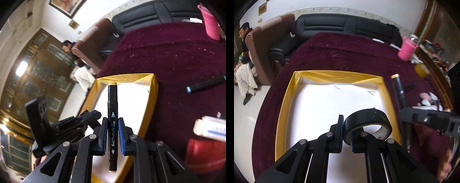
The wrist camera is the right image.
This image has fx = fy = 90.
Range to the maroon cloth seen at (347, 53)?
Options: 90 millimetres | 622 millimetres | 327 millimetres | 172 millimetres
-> 327 millimetres
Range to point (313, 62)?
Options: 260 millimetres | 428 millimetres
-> 260 millimetres
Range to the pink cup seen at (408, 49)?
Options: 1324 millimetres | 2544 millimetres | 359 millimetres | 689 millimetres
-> 359 millimetres
